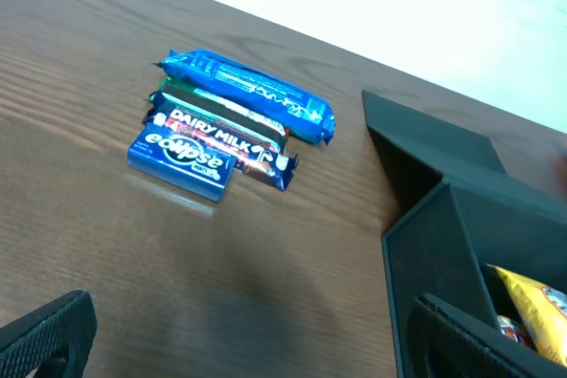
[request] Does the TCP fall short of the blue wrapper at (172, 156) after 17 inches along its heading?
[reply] No
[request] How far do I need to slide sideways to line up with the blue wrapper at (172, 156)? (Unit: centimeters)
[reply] Left 5.7 centimeters
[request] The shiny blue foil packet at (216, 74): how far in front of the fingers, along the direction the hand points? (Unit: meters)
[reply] 0.266 meters
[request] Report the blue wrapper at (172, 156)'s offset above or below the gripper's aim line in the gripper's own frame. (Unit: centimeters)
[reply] Down 2.1 centimeters
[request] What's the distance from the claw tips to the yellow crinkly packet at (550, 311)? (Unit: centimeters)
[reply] 23.5 centimeters
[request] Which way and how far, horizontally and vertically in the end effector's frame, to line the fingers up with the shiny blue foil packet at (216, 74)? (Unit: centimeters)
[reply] Left 2.9 centimeters / up 2.8 centimeters
